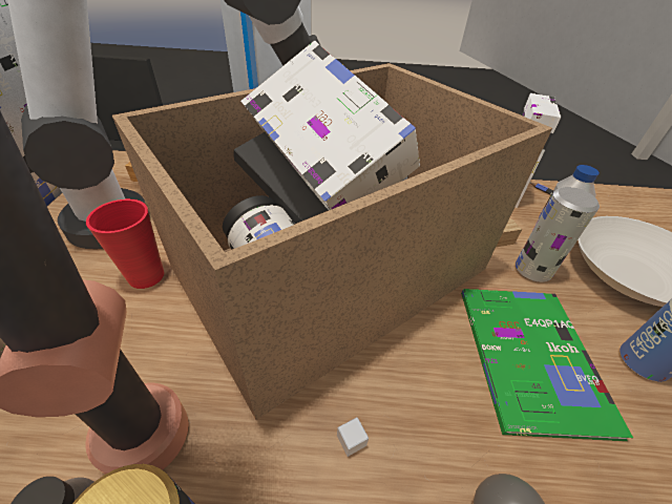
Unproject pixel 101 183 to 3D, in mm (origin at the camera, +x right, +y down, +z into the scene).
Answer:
(-328, -96, 496)

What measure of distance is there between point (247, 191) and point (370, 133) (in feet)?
0.79

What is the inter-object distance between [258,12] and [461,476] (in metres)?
0.58

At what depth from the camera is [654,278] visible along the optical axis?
1.737 ft

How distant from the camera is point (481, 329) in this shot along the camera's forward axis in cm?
44.2

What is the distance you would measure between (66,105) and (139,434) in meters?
0.38

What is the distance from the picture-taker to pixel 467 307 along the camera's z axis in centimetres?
47.0

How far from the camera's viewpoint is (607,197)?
69.4 centimetres

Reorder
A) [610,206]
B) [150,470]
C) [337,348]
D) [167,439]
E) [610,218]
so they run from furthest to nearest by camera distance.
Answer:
1. [610,206]
2. [610,218]
3. [337,348]
4. [167,439]
5. [150,470]

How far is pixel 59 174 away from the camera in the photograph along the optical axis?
44.5cm

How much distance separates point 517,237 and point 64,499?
0.60 meters

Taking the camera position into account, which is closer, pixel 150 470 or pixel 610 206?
pixel 150 470

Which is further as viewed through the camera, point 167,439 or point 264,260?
point 167,439

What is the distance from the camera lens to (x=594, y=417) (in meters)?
0.37

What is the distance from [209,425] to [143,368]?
107 mm

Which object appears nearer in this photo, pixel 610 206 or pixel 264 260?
pixel 264 260

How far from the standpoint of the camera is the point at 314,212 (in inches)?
14.70

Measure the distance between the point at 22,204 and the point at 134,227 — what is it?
0.887 feet

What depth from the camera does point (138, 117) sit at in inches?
14.27

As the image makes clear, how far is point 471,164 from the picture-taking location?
0.32 meters

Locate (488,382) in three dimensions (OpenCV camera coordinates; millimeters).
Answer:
(171, 146, 397)

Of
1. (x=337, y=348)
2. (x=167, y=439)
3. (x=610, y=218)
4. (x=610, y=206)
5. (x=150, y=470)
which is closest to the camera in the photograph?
(x=150, y=470)

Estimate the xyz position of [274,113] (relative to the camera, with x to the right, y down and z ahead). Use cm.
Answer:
(-6.1, -13.7, 35.3)
